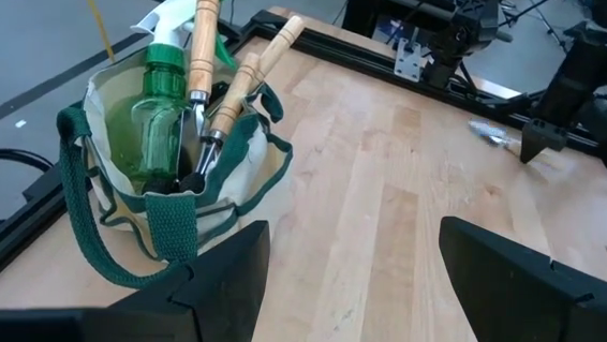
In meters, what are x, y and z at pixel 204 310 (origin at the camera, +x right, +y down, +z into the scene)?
(-0.018, 0.025, 0.064)

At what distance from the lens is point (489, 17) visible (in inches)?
22.16

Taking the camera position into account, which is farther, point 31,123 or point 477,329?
point 31,123

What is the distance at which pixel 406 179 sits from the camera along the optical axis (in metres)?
0.474

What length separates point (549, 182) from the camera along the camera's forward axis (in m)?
0.542

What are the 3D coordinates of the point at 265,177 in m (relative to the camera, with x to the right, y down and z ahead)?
(-0.029, 0.005, 0.272)

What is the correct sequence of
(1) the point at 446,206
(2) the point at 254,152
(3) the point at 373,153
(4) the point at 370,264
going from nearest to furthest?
1. (2) the point at 254,152
2. (4) the point at 370,264
3. (1) the point at 446,206
4. (3) the point at 373,153

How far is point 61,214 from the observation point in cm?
33.1

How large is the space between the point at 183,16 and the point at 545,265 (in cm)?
30.6

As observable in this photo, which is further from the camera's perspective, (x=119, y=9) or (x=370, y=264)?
(x=119, y=9)

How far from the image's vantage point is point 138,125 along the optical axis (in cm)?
26.8

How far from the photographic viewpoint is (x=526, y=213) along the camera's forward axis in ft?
1.562

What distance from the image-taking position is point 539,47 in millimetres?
3771

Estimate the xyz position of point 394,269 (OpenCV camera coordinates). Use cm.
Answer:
(9.7, 10.5, 36.5)

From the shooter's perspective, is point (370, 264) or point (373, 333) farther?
point (370, 264)

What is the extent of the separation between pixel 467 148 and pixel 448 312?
31.0 centimetres

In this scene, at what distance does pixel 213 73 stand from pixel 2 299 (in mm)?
238

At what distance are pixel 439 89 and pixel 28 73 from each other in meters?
1.951

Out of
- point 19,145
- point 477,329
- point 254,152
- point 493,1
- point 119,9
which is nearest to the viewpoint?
point 477,329

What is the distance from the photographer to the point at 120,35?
7.020 feet

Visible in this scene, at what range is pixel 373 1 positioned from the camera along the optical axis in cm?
90.8

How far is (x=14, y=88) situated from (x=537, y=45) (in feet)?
15.253

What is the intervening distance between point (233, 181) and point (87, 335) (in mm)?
209
